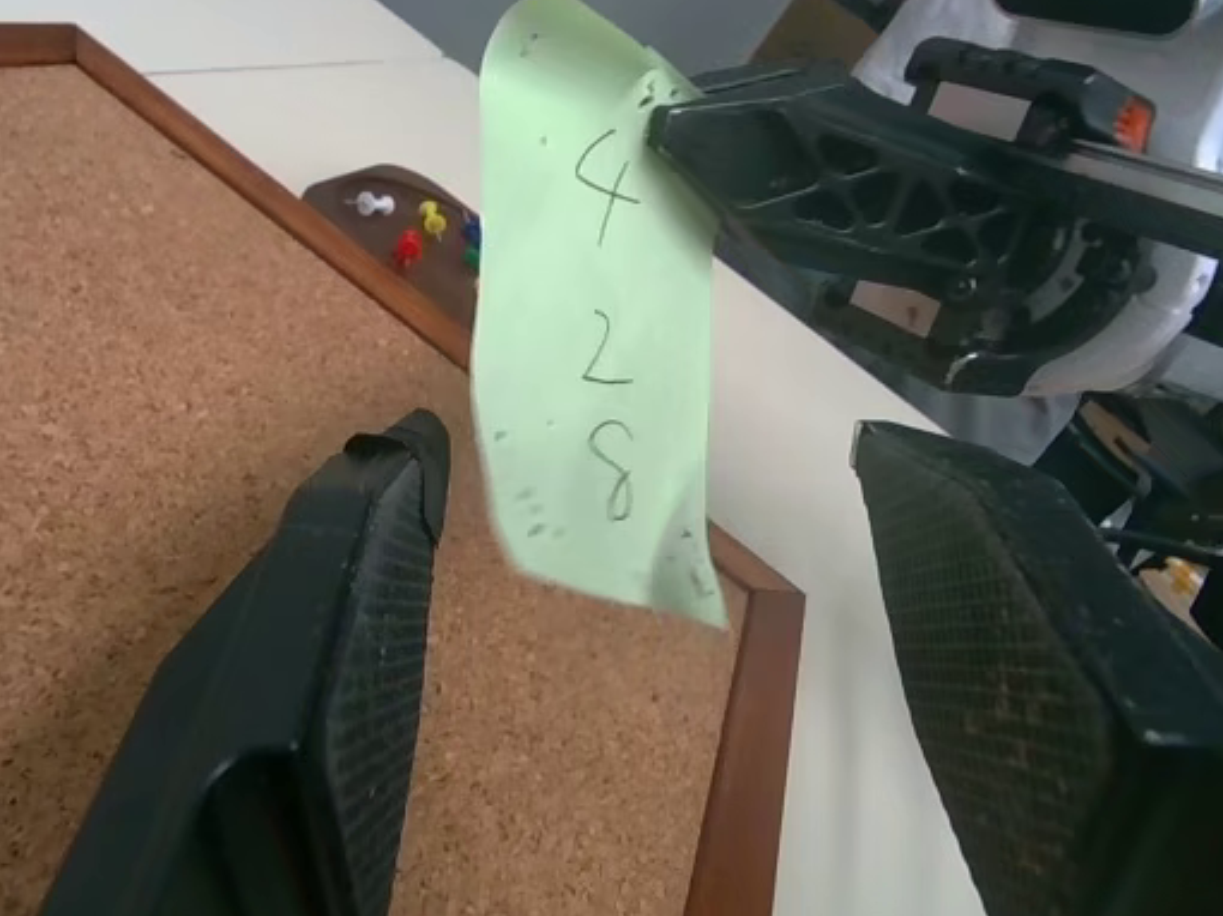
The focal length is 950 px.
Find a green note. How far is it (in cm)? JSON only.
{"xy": [588, 375], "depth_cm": 12.2}
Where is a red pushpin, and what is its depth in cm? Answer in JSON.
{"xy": [408, 250], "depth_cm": 31.1}
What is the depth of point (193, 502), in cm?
17.9
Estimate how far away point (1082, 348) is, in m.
0.179
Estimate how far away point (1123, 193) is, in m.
0.150
